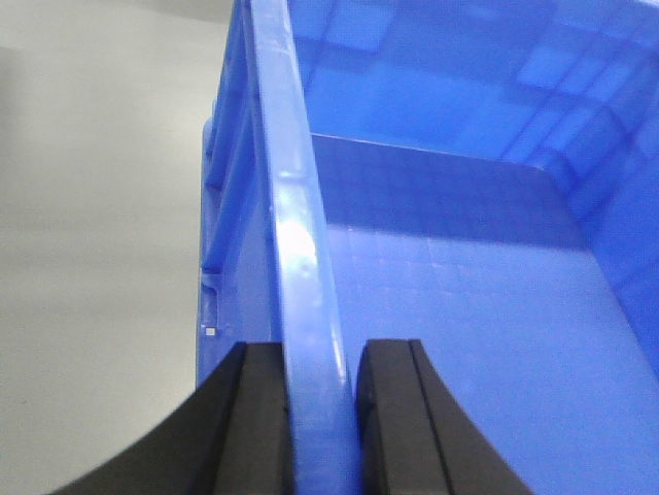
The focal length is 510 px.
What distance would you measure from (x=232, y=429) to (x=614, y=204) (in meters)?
0.402

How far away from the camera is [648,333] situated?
0.370 metres

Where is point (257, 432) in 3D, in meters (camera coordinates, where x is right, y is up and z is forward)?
(-0.009, -0.033, 0.083)

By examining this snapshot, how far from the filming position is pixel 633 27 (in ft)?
1.091

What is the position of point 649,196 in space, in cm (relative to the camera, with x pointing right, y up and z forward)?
(23.9, 2.1, 36.9)

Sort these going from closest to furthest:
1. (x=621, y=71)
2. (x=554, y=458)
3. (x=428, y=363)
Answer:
(x=428, y=363), (x=554, y=458), (x=621, y=71)

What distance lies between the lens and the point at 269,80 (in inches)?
5.58

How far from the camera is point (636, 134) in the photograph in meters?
0.378

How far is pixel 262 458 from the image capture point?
0.253ft

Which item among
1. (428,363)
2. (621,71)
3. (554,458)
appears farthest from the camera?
(621,71)

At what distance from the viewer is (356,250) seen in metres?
0.346

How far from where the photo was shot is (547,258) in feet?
1.304

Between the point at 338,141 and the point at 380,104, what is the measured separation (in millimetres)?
44

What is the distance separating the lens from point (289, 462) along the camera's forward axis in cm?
9.0

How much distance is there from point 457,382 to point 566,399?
7.8 centimetres

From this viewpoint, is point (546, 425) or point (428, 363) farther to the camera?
point (546, 425)

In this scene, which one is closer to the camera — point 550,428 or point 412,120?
point 550,428

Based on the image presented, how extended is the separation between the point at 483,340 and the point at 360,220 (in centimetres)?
11.4

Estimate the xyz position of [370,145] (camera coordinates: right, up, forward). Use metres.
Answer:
(0.043, 0.064, 0.408)

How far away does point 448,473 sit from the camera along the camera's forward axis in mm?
70

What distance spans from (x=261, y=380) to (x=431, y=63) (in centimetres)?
30.2

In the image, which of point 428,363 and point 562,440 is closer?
point 428,363

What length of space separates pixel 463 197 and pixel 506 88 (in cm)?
8.7
